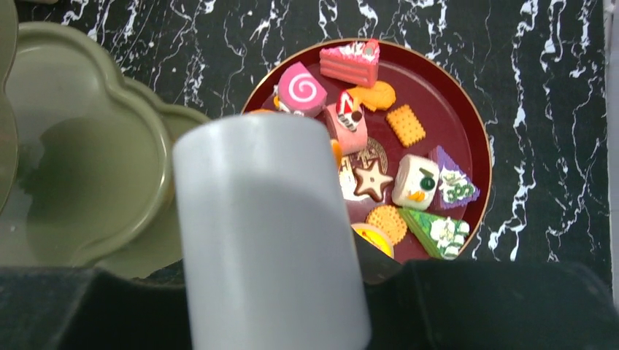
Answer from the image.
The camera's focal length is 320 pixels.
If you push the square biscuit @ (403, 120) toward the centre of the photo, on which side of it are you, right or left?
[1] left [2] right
2
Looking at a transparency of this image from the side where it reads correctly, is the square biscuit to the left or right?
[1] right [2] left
1
